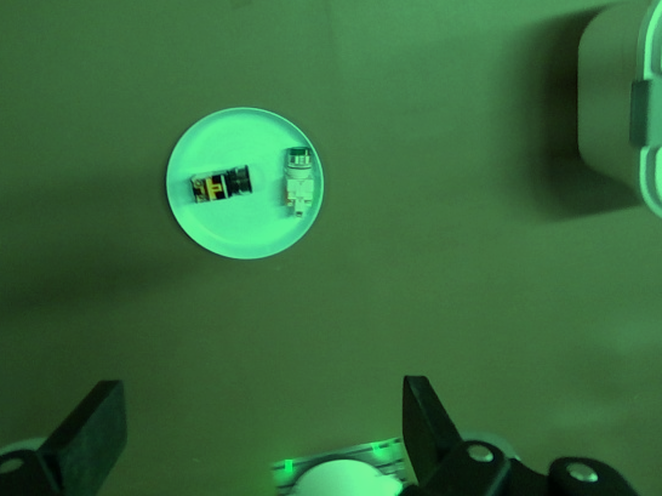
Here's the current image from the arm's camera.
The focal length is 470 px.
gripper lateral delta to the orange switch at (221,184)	7.8 cm to the left.
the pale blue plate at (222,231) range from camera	58.6 cm.
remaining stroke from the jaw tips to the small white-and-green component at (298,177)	38.9 cm.
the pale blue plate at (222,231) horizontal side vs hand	Left.
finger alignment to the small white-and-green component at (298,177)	1.1 cm to the right; 6.6 cm up.
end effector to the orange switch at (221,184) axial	38.8 cm.
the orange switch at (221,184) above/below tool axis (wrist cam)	5.8 cm up.
